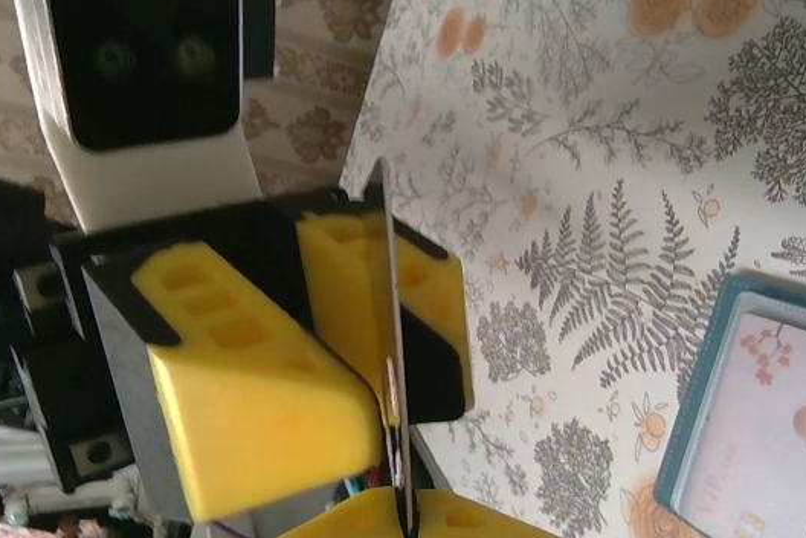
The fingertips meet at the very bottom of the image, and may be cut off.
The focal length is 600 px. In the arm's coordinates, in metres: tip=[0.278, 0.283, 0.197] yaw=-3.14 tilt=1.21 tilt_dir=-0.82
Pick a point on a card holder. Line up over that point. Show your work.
Card holder: at (773, 468)
Going straight down, the gripper lands: right of the picture
Offset right in the picture ≈ -0.043 m
Offset up in the picture ≈ 0.009 m
Picture right, in the arm's axes = (cos(yaw), sin(yaw)) = (cos(-3.14), sin(-3.14)) = (-1.000, -0.002)
Picture up, in the arm's axes = (-sin(yaw), cos(yaw)) = (0.002, -1.000)
Move = offset right × picture right + offset up × picture up = -0.043 × (-1.000, -0.002) + 0.009 × (0.002, -1.000) = (0.043, -0.009) m
New position = tip + move = (0.278, 0.283) + (0.043, -0.009) = (0.321, 0.274) m
Length of the move = √(0.043² + (-0.009)²) = 0.044 m
Lined up already (within 0.02 m)? 0.044 ≥ 0.02, so no
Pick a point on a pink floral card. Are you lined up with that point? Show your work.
Pink floral card: at (793, 419)
Going straight down, the gripper lands: right of the picture
Offset right in the picture ≈ -0.032 m
Offset up in the picture ≈ 0.025 m
Picture right, in the arm's axes = (cos(yaw), sin(yaw)) = (cos(-3.14), sin(-3.14)) = (-1.000, -0.002)
Picture up, in the arm's axes = (-sin(yaw), cos(yaw)) = (0.002, -1.000)
Move = offset right × picture right + offset up × picture up = -0.032 × (-1.000, -0.002) + 0.025 × (0.002, -1.000) = (0.032, -0.025) m
New position = tip + move = (0.278, 0.283) + (0.032, -0.025) = (0.310, 0.258) m
Length of the move = √(0.032² + (-0.025)²) = 0.041 m
Lined up (within 0.02 m)? 0.041 ≥ 0.02, so no
